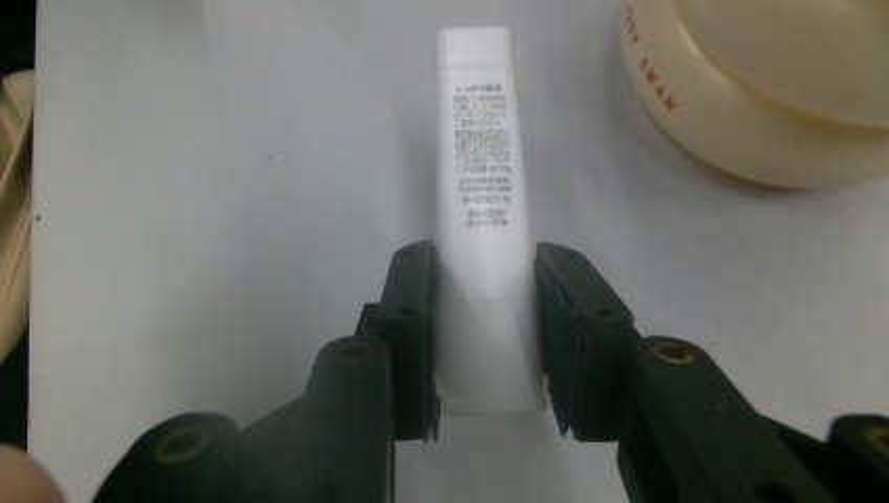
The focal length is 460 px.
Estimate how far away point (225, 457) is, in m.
0.053
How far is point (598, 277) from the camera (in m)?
0.080
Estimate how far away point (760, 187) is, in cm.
14.3
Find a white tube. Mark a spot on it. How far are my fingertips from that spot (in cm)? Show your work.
Where the fingertips would meet: pixel (479, 277), depth ~ 11.2 cm
White tube: pixel (489, 376), depth ~ 8.2 cm
Ahead = object depth - fingertip depth = 8.2 - 11.2 = -3.0 cm
Right of the fingertips ~ -0.1 cm
Down from the fingertips ~ 1.6 cm
Distance = sqrt(ahead**2 + right**2 + down**2) = sqrt((-3.0)**2 + (-0.1)**2 + 1.6**2) = 3.4 cm
